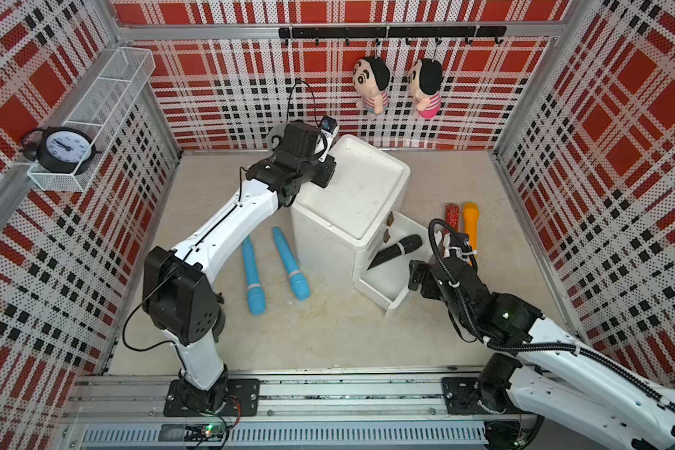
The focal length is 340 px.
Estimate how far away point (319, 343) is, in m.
0.836
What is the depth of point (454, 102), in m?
1.141
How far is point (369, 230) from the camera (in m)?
0.741
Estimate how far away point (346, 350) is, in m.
0.814
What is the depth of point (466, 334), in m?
0.843
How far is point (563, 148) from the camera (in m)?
0.958
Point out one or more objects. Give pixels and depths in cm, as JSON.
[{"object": "plush doll blue shorts", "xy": [371, 77], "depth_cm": 93.0}, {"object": "plush doll pink shorts", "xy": [426, 76], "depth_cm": 94.4}]
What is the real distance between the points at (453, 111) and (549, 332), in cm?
81.0
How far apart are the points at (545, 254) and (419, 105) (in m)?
0.589
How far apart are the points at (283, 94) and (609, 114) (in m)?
0.866
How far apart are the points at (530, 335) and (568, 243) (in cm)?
56.2
